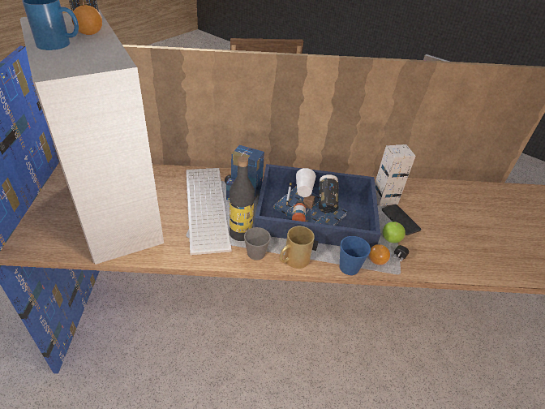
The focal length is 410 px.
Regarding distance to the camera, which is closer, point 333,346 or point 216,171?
point 216,171

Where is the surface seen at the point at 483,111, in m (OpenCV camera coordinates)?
(0.871, -0.383, 1.742)

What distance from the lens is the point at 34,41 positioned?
39.35 inches

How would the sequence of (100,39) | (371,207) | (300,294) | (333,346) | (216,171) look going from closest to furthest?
1. (100,39)
2. (371,207)
3. (216,171)
4. (333,346)
5. (300,294)

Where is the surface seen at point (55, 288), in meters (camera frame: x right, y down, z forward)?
(-0.873, 0.339, 1.613)

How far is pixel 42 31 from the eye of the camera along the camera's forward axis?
937 millimetres

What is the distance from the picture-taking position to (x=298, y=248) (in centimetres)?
121.5

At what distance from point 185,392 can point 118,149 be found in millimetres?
1111

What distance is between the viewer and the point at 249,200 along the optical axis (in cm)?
123.7

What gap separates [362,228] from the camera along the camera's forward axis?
4.673ft

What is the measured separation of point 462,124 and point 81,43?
1.500 m

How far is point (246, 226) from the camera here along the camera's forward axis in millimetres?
1301

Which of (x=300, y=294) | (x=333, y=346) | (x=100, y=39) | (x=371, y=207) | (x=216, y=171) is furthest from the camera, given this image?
(x=300, y=294)

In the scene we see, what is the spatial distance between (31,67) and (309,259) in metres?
0.892

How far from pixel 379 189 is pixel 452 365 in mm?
935

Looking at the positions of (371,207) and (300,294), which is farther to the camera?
(300,294)

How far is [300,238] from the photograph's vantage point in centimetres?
129.7

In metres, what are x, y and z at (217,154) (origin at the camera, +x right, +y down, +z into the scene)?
(-0.252, -0.229, 1.879)

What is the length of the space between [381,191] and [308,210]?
277 mm

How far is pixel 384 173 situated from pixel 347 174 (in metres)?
0.133

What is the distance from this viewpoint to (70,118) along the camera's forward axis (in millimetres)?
921

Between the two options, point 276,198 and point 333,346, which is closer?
point 276,198

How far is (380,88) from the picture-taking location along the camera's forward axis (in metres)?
1.669
